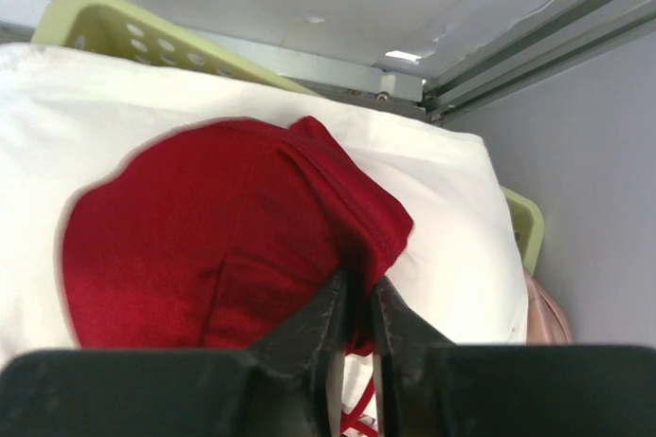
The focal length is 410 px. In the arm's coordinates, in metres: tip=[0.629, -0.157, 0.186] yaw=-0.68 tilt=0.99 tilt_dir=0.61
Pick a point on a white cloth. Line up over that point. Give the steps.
White cloth: at (70, 106)
Spot straight below the gripper: (357, 282)
Offset right in the picture ~ -0.105 m
Offset up in the picture ~ 0.072 m
Picture right, in the arm's axes = (cos(yaw), sin(yaw)) = (cos(-0.68), sin(-0.68)) = (0.778, -0.629)
Picture up, in the arm's axes = (-sin(yaw), cos(yaw)) = (0.629, 0.778)
Move = offset right * picture right + offset up * picture up = -0.105 * (0.778, -0.629) + 0.072 * (0.629, 0.778) = (-0.036, 0.122) m
New position = tip + move = (0.629, -0.157) + (-0.036, 0.122) = (0.593, -0.035) m
Distance to move = sqrt((-0.036)**2 + 0.122**2) = 0.127 m
Lined up before moving (within 0.02 m)? 0.127 >= 0.02, so no
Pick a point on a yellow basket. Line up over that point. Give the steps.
Yellow basket: at (106, 27)
Spot straight below the gripper: (357, 282)
Offset right in the picture ~ -0.096 m
Offset up in the picture ~ 0.119 m
Picture right, in the arm's axes = (cos(yaw), sin(yaw)) = (cos(-0.68), sin(-0.68)) = (0.778, -0.629)
Picture up, in the arm's axes = (-sin(yaw), cos(yaw)) = (0.629, 0.778)
Move = offset right * picture right + offset up * picture up = -0.096 * (0.778, -0.629) + 0.119 * (0.629, 0.778) = (0.000, 0.153) m
New position = tip + move = (0.629, -0.157) + (0.000, 0.153) = (0.629, -0.004) m
Distance to move = sqrt(0.000**2 + 0.153**2) = 0.153 m
Lined up before moving (within 0.02 m)? 0.153 >= 0.02, so no
